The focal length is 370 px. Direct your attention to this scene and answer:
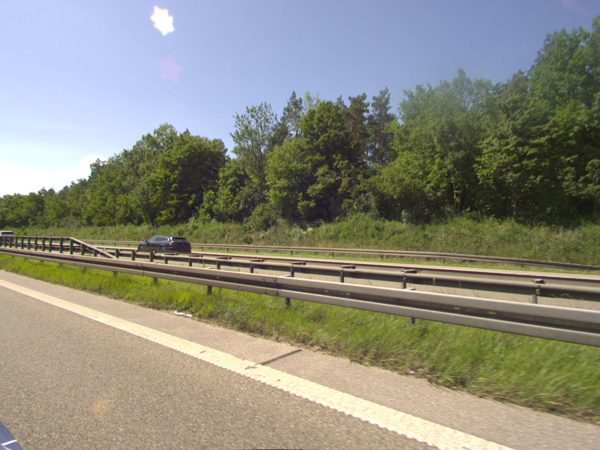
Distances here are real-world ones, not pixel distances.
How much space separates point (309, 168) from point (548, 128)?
19.3m

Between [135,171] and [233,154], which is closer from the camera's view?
[233,154]

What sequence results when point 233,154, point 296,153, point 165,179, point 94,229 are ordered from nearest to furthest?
point 296,153 < point 233,154 < point 165,179 < point 94,229

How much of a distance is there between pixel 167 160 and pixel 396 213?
34.2 meters

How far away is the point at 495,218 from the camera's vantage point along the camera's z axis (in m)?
28.7

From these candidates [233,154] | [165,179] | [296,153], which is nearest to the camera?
[296,153]

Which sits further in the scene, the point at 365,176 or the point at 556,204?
the point at 365,176

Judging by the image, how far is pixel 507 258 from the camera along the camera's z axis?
69.7 feet

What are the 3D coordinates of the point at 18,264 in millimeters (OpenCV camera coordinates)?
(-10297, 1394, 13051)

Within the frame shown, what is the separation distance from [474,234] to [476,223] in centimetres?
159

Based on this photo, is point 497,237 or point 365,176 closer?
point 497,237

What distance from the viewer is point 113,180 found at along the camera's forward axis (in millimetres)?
68089

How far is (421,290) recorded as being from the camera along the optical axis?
387 inches

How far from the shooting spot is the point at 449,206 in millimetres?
37097

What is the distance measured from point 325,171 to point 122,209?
41476 millimetres

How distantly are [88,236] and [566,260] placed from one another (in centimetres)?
6791

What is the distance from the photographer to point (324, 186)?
3603cm

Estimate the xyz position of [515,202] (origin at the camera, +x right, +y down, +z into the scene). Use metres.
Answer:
(15.48, -1.57, 28.14)

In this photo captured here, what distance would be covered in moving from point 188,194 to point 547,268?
43091mm

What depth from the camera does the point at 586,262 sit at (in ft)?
69.6

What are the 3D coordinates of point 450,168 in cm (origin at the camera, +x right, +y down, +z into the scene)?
(1314, -485, 3377)

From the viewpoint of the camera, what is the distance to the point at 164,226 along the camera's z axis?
54619 millimetres

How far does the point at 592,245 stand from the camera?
21852mm
